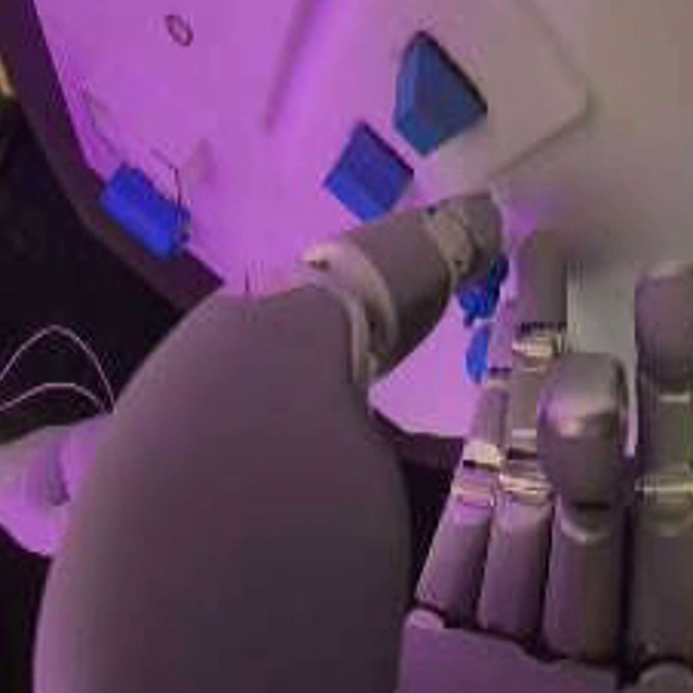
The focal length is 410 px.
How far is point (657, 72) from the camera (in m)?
0.069
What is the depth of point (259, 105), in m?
0.136
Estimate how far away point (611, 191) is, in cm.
10.0
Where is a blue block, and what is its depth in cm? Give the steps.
Pixel: (436, 99)
Opposite edges: (402, 69), (459, 134)
Size in pixels = sqrt((459 - 402)^2 + (134 - 69)^2) = 86 px
Physical size ≈ 1.8 cm
Depth = focal length * physical size / size in pixels = 410 * 1.8 / 86 = 8.6 cm
